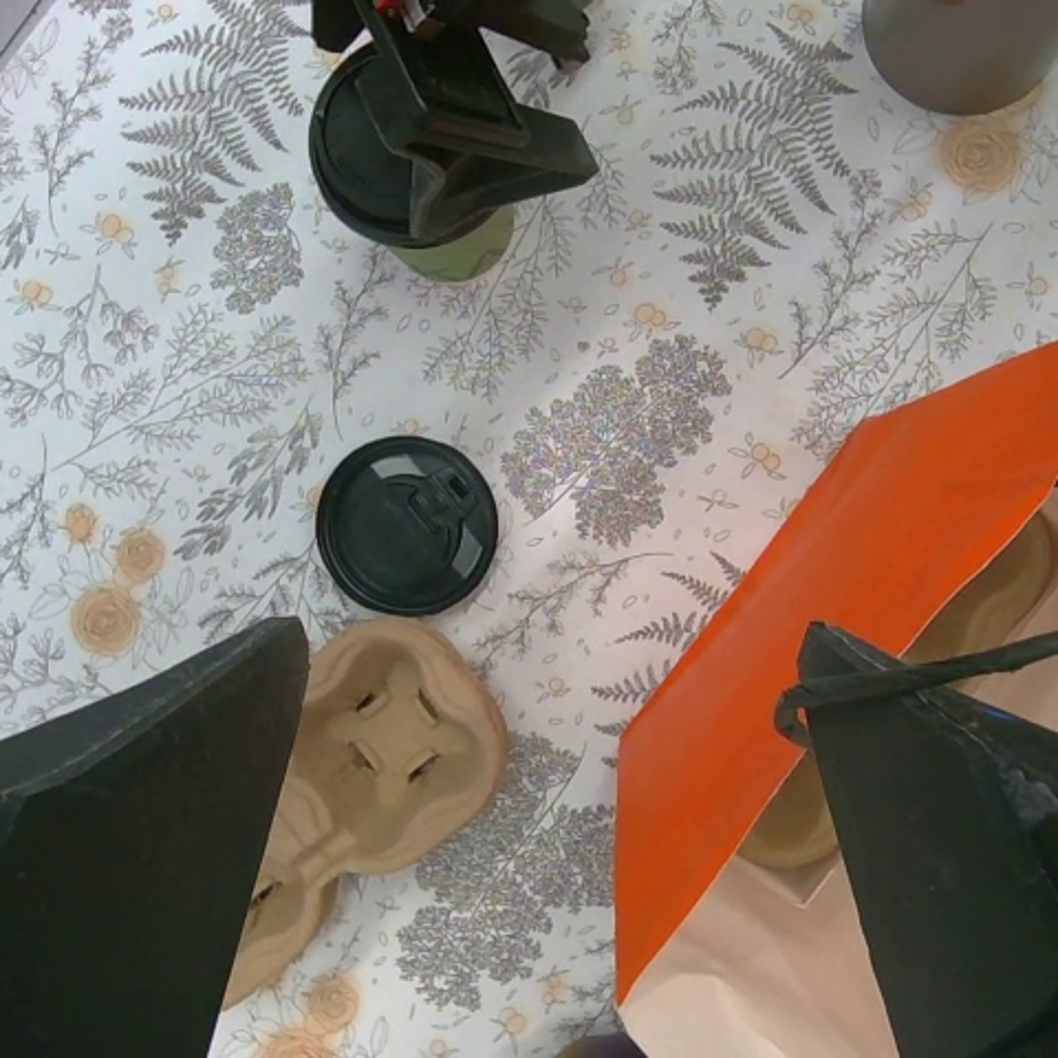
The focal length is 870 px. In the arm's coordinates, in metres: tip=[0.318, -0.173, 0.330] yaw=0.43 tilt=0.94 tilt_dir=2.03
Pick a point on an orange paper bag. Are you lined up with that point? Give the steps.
Orange paper bag: at (721, 937)
Where the gripper would land, going straight down: (583, 608)
Error right in the image ≈ 0.047 m
Error up in the image ≈ -0.099 m
Image right, in the arm's axes = (cos(yaw), sin(yaw)) = (cos(0.43), sin(0.43)) = (0.909, 0.417)
Image up, in the arm's axes = (-sin(yaw), cos(yaw)) = (-0.417, 0.909)
Move = error right × image right + error up × image up = 0.047 × (0.909, 0.417) + (-0.099) × (-0.417, 0.909) = (0.084, -0.070) m
New position = tip + move = (0.318, -0.173) + (0.084, -0.070) = (0.402, -0.243) m
Length of the move = √(0.084² + (-0.070)²) = 0.109 m
Lined up (within 0.02 m)? 0.109 ≥ 0.02, so no
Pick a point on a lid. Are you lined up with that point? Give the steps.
Lid: at (408, 516)
Where the gripper would land, going straight down: (583, 608)
Error right in the image ≈ -0.091 m
Error up in the image ≈ 0.047 m
Image right, in the arm's axes = (cos(yaw), sin(yaw)) = (cos(0.43), sin(0.43)) = (0.909, 0.417)
Image up, in the arm's axes = (-sin(yaw), cos(yaw)) = (-0.417, 0.909)
Move = error right × image right + error up × image up = -0.091 × (0.909, 0.417) + 0.047 × (-0.417, 0.909) = (-0.102, 0.005) m
New position = tip + move = (0.318, -0.173) + (-0.102, 0.005) = (0.216, -0.168) m
Length of the move = √((-0.102)² + 0.005²) = 0.102 m
Lined up (within 0.02 m)? 0.102 ≥ 0.02, so no
